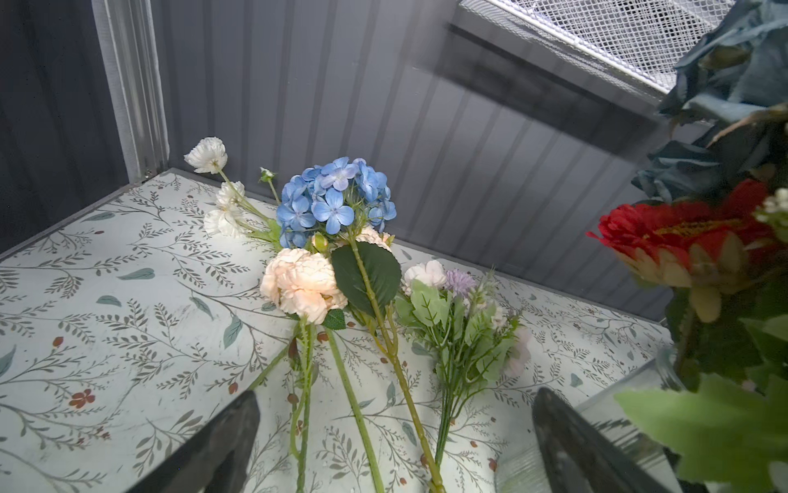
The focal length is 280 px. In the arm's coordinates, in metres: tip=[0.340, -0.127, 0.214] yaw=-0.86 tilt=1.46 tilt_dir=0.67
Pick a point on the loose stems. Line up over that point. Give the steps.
Loose stems: at (356, 410)
Going straight down, the gripper lands: below the picture
Gap right in the picture ≈ 0.027 m
Gap up in the picture ≈ 0.098 m
Picture right, in the arm's axes = (cos(yaw), sin(yaw)) = (cos(-0.86), sin(-0.86)) = (0.652, -0.758)
Picture up, in the arm's axes = (-sin(yaw), cos(yaw)) = (0.758, 0.652)
Move = gap right × picture right + gap up × picture up = 0.027 × (0.652, -0.758) + 0.098 × (0.758, 0.652) = (0.092, 0.043) m
Goal = tip + move = (0.340, -0.127) + (0.092, 0.043) = (0.432, -0.084) m
Distance to move = √(0.092² + 0.043²) = 0.102 m
Lined up already (within 0.02 m)? 0.102 ≥ 0.02, so no
